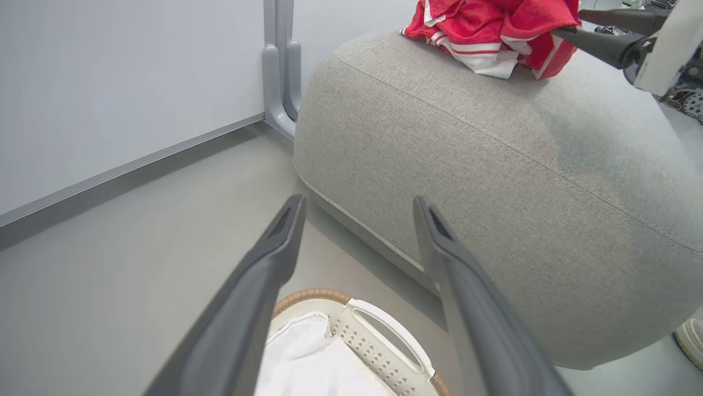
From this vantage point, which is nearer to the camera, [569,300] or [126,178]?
[569,300]

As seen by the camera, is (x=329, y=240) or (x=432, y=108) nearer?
(x=432, y=108)

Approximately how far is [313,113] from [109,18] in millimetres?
314

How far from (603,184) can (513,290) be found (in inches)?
5.79

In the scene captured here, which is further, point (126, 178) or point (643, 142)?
point (126, 178)

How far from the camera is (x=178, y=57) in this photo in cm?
44.9

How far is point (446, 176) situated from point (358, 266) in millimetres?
233

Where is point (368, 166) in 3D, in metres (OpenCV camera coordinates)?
(0.022, -0.058, 0.358)

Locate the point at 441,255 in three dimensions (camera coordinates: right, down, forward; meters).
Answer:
(0.028, 0.014, 0.085)

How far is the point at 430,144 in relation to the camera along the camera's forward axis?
304 mm

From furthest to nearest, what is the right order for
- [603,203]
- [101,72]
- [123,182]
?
[123,182]
[101,72]
[603,203]

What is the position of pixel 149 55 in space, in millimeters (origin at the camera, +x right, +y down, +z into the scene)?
(-325, -250, 416)

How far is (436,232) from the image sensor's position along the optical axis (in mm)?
93

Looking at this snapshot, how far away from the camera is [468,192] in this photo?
0.30m

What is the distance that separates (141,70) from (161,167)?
0.18 m

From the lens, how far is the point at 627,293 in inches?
10.05

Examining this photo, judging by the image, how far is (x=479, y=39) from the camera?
12.20 inches

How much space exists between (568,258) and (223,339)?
1.076 feet

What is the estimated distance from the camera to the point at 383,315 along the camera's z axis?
0.916ft

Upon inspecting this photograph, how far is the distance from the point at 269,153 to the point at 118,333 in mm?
428

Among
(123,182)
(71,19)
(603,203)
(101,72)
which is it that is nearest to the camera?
(603,203)

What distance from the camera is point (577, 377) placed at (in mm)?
416

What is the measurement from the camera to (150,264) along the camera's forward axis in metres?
0.40
